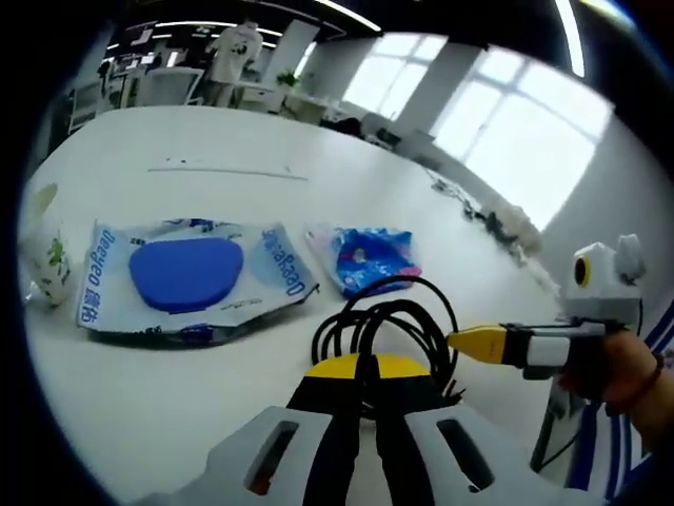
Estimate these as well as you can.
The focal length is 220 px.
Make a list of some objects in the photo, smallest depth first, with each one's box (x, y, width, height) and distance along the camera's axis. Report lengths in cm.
- blue oval case: [128, 238, 115, 75]; 13.0 cm
- blue and white package: [305, 223, 116, 75]; 25.2 cm
- green potted plant: [276, 70, 23, 19]; 236.0 cm

